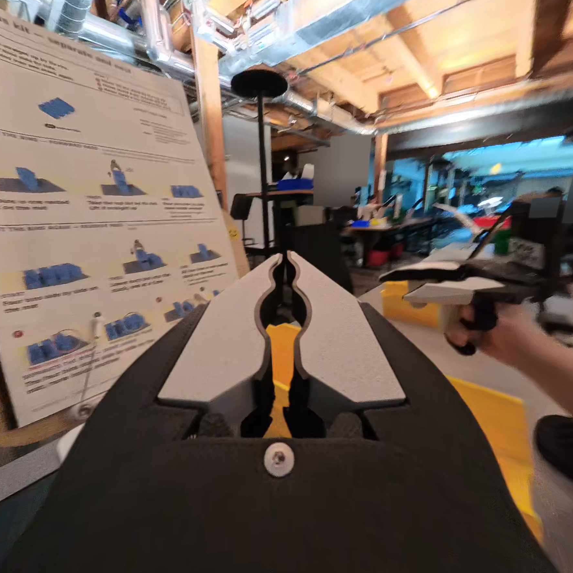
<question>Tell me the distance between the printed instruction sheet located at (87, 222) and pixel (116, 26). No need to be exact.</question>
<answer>351 centimeters</answer>
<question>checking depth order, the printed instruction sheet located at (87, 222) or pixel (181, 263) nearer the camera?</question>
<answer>The printed instruction sheet located at (87, 222)</answer>
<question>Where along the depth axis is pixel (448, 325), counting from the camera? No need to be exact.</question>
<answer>29 centimeters</answer>
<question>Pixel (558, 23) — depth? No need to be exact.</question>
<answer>347 centimeters</answer>
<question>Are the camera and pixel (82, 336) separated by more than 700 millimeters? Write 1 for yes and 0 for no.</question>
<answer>0</answer>
